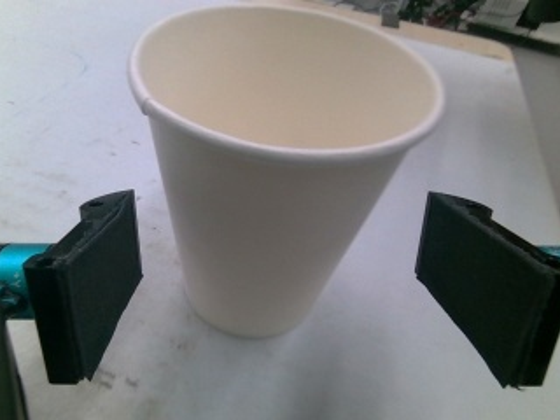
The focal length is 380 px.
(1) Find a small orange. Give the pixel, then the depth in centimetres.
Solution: I don't see a small orange.
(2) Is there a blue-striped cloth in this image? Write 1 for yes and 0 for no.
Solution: 0
(3) Q: distance between the spot at pixel x=42, y=160 and the spot at pixel x=151, y=49?
Solution: roughly 13.1 cm
(4) Any cup in view? Write 1 for yes and 0 for no.
Solution: 1
